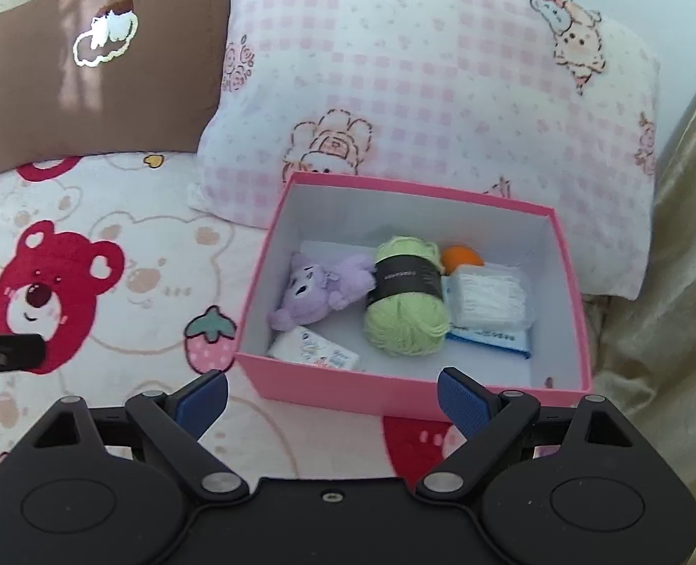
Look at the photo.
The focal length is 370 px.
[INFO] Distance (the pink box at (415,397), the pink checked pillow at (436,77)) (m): 0.339
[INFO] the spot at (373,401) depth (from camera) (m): 0.298
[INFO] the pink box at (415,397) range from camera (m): 0.282
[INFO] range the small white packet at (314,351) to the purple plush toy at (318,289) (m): 0.060
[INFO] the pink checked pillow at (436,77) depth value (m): 0.371
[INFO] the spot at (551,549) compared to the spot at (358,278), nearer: spot at (551,549)
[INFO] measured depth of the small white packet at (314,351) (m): 0.351
